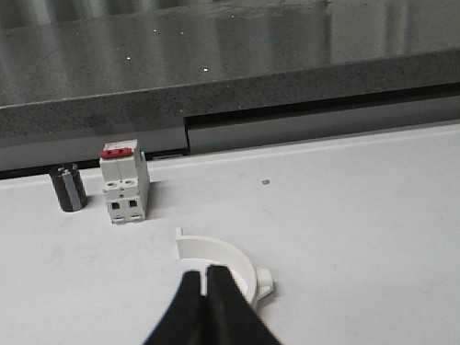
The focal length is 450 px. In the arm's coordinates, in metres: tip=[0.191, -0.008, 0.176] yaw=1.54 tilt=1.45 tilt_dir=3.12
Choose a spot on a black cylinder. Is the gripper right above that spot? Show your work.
Black cylinder: at (64, 176)
Going straight down, the gripper lands: below the picture
Error right in the picture ≈ -0.164 m
Error up in the picture ≈ 0.332 m
Picture right, in the arm's axes = (cos(yaw), sin(yaw)) = (cos(1.54), sin(1.54)) = (0.031, 1.000)
Picture up, in the arm's axes = (-sin(yaw), cos(yaw)) = (-1.000, 0.031)
Move = error right · picture right + error up · picture up = -0.164 · (0.031, 1.000) + 0.332 · (-1.000, 0.031) = (-0.337, -0.154) m
Goal = tip + move = (0.191, -0.008) + (-0.337, -0.154) = (-0.146, -0.162) m
Length of the move = √((-0.337)² + (-0.154)²) = 0.371 m
Lined up (within 0.02 m)? 0.371 ≥ 0.02, so no
